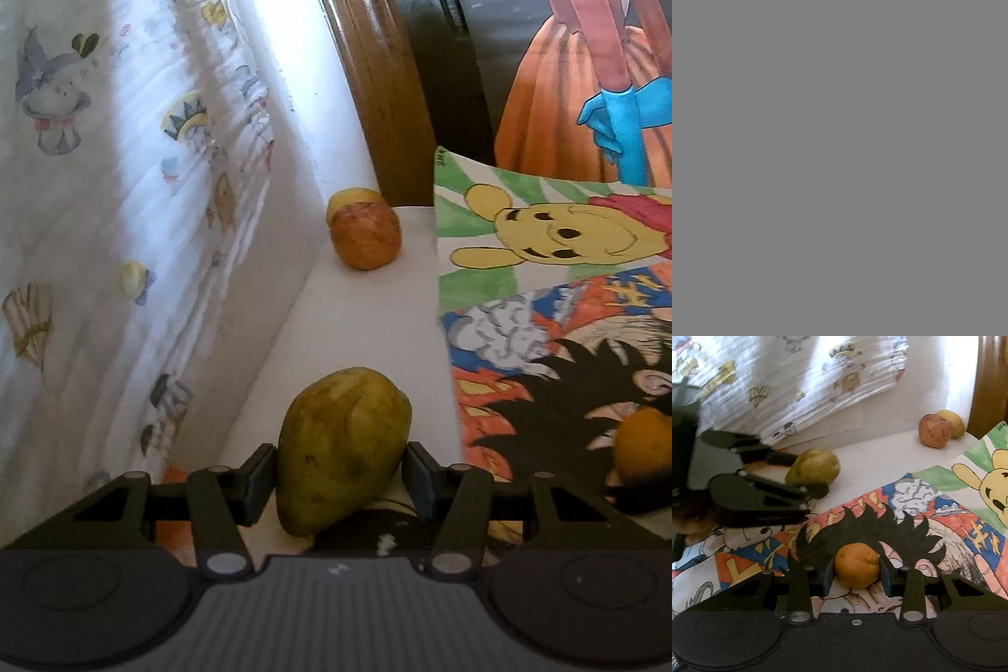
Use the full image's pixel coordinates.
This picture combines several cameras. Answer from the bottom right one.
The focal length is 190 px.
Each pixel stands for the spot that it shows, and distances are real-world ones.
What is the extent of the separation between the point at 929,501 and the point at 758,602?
20.3 cm

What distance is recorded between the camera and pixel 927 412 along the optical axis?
1.130 feet

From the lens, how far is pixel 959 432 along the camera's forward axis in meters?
0.31

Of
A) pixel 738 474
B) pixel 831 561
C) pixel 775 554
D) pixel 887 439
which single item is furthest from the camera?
pixel 887 439

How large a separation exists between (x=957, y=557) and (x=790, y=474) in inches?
8.02

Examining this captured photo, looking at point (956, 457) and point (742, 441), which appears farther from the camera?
point (956, 457)

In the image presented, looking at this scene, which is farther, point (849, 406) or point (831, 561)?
point (849, 406)

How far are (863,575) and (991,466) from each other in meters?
0.29

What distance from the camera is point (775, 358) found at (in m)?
0.18

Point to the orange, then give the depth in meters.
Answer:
(856, 565), 0.128 meters

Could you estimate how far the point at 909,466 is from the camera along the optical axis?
27.2 centimetres

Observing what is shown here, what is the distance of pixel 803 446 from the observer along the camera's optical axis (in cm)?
30.0

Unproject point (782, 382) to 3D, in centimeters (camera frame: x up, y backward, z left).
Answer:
(15.8, -20.9, 7.9)

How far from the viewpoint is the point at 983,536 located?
15.0 centimetres

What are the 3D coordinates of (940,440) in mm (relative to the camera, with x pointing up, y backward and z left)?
(113, -289, -170)

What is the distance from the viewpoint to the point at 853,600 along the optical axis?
0.14 m

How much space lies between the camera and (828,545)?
185mm

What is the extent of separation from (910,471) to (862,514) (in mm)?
110
